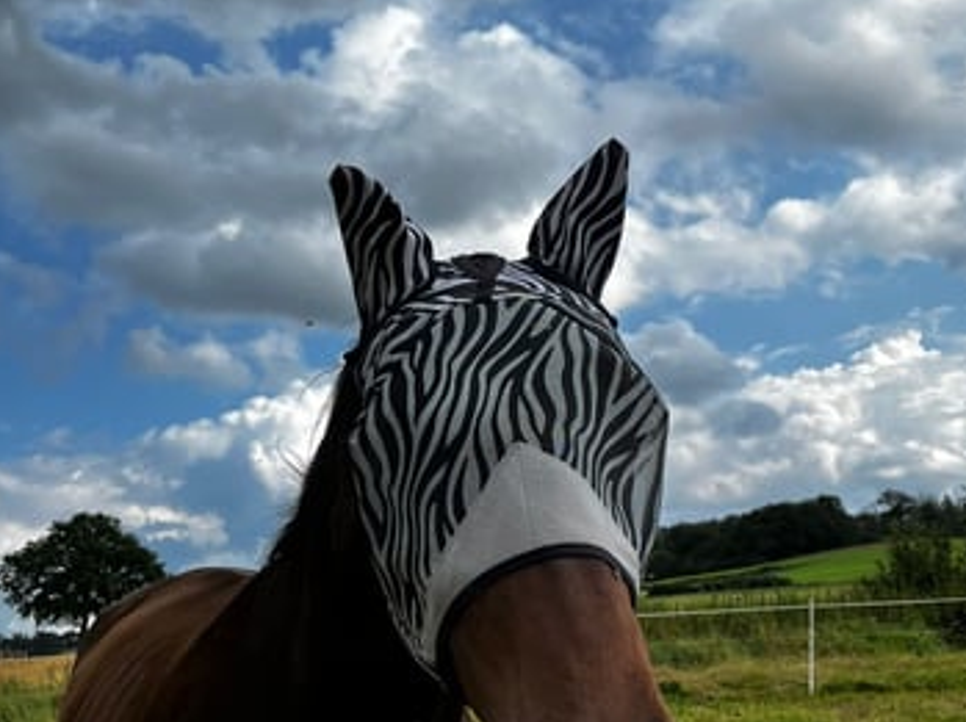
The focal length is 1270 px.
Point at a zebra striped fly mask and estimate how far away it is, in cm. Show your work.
Location: (494, 402)
Opposite edges: (438, 673), (577, 170)
Apparent size = √((577 − 438)² + (673 − 170)²) = 522 px
Actual size ≈ 52.0 cm
Depth = focal length × actual size ÷ apparent size = 1270 × 52.0 ÷ 522 = 126.5 cm
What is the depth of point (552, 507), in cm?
118.3
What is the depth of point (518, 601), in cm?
115.1
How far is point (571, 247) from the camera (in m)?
1.499
